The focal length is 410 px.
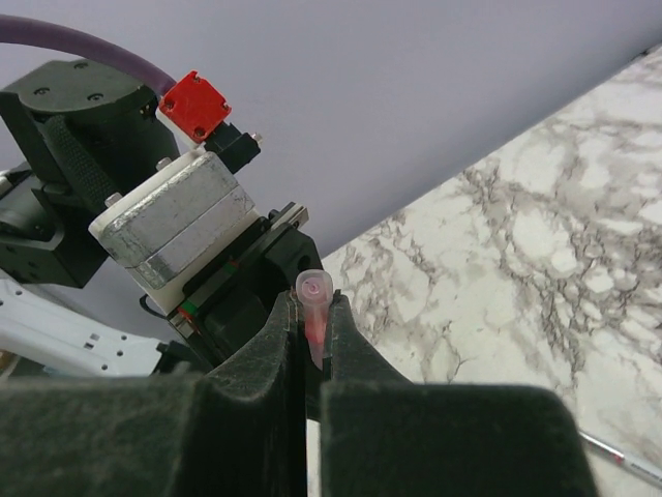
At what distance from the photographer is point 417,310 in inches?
17.80

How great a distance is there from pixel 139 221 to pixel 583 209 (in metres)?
0.420

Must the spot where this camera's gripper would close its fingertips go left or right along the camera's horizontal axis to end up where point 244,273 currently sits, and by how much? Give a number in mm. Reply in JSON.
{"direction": "left", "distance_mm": 32}

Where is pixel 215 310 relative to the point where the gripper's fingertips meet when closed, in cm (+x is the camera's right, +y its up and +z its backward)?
(-4.3, -0.4, -1.6)

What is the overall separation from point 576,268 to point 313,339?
338 millimetres

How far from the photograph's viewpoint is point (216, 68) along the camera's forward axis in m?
0.539

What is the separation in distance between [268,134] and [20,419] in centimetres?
59.9

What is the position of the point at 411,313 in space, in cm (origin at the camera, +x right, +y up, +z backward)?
(8.6, -6.9, -45.5)

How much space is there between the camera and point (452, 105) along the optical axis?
62.5 cm

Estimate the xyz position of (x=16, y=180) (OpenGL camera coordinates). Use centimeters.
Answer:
(-18.0, 4.0, -22.6)

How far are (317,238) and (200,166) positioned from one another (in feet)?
1.826

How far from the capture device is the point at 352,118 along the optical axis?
608 millimetres

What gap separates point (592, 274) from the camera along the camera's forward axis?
36.0 centimetres

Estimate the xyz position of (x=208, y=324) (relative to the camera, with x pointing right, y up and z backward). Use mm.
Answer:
(-51, -30, -164)

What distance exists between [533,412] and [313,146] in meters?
0.615

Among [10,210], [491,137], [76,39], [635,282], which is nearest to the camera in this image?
[76,39]

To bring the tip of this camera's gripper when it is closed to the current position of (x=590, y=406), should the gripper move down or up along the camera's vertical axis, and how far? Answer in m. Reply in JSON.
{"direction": "down", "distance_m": 0.095}

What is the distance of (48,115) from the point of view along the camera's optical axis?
0.165 m

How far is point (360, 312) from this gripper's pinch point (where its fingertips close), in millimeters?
360

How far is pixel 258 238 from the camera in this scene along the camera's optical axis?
17.9cm

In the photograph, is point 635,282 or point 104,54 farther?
point 635,282

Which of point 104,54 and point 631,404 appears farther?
point 631,404

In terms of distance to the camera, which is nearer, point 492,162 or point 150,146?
point 150,146

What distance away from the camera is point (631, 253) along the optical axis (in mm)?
352

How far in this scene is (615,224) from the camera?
1.243 ft

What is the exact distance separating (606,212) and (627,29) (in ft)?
1.369

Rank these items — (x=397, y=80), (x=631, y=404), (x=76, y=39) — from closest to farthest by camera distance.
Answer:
(x=76, y=39)
(x=631, y=404)
(x=397, y=80)
